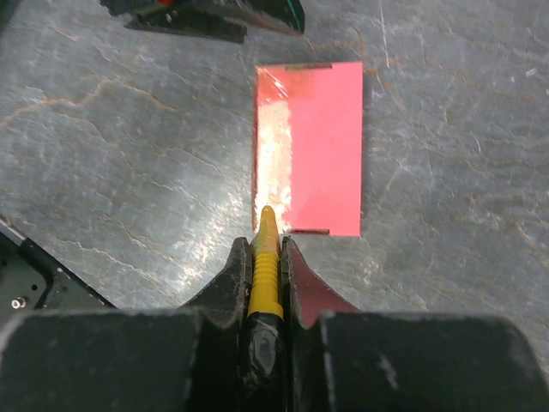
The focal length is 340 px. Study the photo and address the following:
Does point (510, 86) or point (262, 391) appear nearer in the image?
point (262, 391)

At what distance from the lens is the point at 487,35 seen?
251 mm

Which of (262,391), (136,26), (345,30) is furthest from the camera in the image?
(345,30)

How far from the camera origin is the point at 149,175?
11.89 inches

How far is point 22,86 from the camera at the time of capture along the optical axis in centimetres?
32.4

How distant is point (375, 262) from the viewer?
0.882 feet

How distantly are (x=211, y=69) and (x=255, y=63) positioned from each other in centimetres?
3.9

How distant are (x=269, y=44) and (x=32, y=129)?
24.3 cm

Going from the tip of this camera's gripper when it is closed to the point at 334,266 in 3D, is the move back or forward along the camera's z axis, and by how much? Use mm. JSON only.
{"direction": "forward", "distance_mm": 125}

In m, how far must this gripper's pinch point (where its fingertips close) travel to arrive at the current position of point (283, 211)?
0.11

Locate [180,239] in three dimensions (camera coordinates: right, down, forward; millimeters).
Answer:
(-82, 30, 298)

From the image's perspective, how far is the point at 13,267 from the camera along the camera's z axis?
1.040 feet

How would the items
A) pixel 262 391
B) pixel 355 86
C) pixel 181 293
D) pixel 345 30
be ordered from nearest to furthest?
1. pixel 262 391
2. pixel 355 86
3. pixel 345 30
4. pixel 181 293

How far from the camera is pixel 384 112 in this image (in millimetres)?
265

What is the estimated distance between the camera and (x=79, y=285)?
1.037 feet

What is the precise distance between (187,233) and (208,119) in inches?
4.00

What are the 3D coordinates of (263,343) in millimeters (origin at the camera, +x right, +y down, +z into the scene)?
(-2, 32, 79)

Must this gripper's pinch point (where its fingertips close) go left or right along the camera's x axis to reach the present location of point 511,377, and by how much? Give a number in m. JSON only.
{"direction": "right", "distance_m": 0.024}

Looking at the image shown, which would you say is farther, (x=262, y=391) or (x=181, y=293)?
(x=181, y=293)

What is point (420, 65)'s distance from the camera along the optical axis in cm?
26.0

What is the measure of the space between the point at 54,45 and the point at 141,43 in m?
0.09

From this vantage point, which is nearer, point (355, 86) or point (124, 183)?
point (355, 86)

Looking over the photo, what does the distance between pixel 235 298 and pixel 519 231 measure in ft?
0.84

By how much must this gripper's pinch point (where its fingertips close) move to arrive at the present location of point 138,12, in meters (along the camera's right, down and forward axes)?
(-0.064, -0.114, 0.015)

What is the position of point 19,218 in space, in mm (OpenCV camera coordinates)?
(-251, 12, 328)

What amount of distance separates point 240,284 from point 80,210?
28.0 cm

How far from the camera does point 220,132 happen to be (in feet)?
0.95
